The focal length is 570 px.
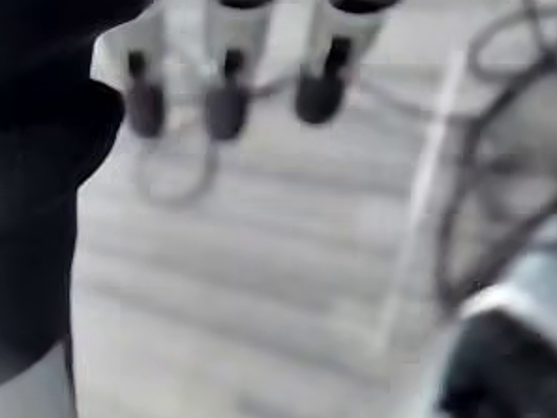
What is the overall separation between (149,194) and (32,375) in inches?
26.73

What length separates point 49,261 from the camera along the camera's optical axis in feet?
0.200

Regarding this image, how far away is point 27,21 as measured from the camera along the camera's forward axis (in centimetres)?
4.3

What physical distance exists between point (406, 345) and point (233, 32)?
51.0cm

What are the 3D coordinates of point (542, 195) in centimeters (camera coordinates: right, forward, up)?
(24.7, 56.3, 1.3)

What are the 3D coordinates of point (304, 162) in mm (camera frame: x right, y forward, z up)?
(28, 654, 54)

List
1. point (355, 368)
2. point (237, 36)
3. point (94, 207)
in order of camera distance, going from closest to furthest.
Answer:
point (237, 36) < point (355, 368) < point (94, 207)

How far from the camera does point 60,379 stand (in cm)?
6.9

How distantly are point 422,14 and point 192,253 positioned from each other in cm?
37.7

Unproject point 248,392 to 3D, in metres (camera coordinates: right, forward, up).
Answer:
(-0.036, 0.645, -0.209)

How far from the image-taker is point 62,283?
0.066 metres

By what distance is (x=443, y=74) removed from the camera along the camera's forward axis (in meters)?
0.609

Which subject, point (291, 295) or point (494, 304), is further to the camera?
point (291, 295)

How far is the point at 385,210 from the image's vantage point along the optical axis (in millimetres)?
615

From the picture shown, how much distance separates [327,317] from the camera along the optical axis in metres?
0.624

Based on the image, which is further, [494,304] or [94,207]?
[94,207]

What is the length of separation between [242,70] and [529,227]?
47.7cm

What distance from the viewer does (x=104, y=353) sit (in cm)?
72.3

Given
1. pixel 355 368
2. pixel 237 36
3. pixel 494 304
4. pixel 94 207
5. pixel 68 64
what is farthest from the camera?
pixel 94 207

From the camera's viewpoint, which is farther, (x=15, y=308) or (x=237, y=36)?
(x=237, y=36)

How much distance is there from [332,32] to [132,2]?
0.102 m

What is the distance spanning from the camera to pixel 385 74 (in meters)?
0.631

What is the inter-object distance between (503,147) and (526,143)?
20mm
